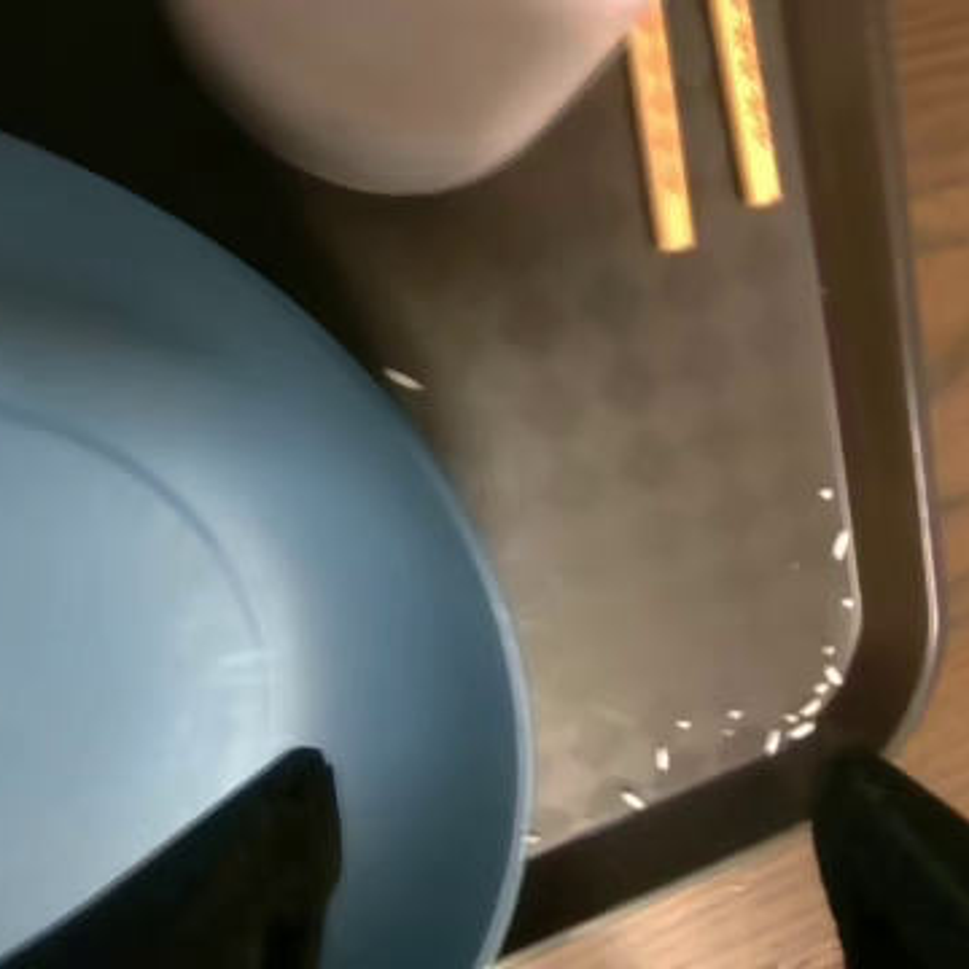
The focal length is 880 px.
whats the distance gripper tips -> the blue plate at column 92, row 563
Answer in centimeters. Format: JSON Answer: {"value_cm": 11.0}
